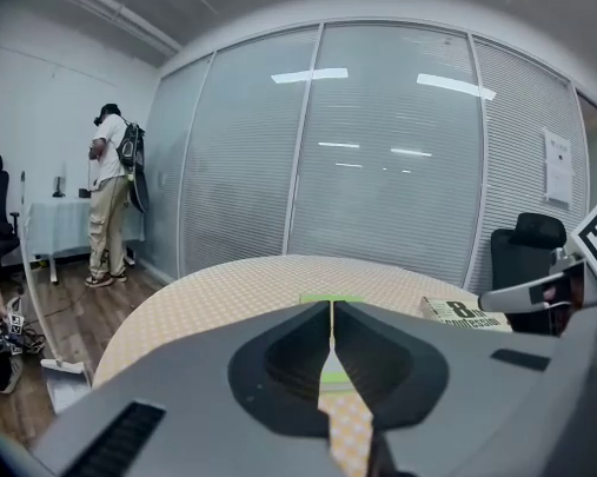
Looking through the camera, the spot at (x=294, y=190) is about 1036 mm away.
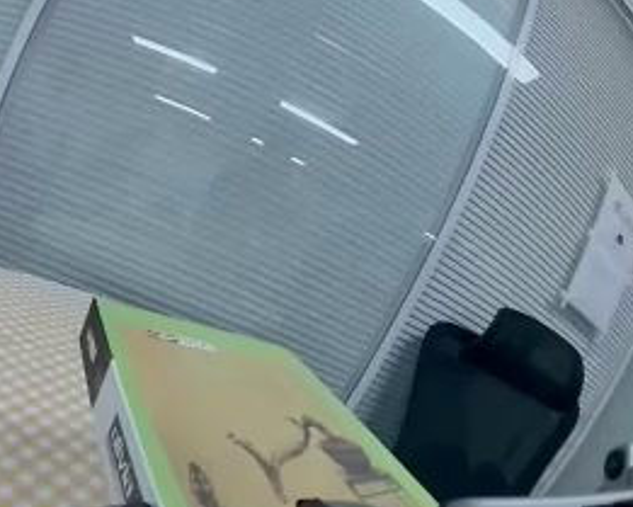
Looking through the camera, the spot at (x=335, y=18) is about 838 mm away.
